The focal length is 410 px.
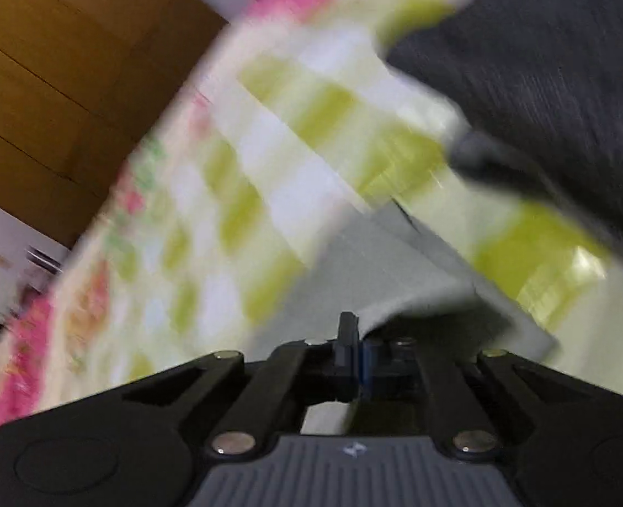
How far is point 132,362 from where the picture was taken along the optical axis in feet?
1.40

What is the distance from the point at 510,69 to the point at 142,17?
234.5cm

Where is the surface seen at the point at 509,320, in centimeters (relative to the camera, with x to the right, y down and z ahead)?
(7.2, 2.5, 13.7)

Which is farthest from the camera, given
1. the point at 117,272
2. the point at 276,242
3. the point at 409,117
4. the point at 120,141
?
the point at 120,141

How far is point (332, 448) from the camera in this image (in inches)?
2.33

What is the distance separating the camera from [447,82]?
141 millimetres

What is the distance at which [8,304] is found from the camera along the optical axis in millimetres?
1543

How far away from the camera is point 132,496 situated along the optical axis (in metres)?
0.05

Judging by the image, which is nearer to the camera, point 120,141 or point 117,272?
point 117,272

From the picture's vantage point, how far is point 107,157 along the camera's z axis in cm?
220.0

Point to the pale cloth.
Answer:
(387, 274)

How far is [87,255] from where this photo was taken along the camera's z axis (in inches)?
44.11

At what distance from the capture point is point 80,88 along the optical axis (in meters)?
1.93

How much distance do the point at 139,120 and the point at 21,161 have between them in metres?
0.83

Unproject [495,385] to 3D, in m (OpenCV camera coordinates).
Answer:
(0.036, 0.027, 0.073)

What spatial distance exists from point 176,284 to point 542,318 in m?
0.35

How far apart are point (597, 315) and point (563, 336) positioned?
15 mm

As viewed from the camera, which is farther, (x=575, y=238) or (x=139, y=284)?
(x=139, y=284)
